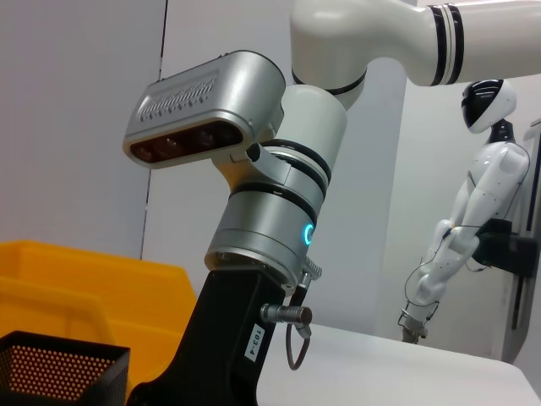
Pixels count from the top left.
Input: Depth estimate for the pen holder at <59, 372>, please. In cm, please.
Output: roughly 30.6 centimeters
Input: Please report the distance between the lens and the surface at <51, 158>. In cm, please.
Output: roughly 63.6 centimeters
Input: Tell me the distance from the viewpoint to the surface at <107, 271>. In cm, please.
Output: roughly 50.7 centimeters
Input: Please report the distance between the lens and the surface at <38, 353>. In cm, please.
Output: roughly 30.8 centimeters
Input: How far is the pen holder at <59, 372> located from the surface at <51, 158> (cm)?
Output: roughly 39.2 centimeters
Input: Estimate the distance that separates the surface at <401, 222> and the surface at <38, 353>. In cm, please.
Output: roughly 238.7 centimeters
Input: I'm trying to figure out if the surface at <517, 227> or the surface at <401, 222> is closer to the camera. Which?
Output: the surface at <517, 227>
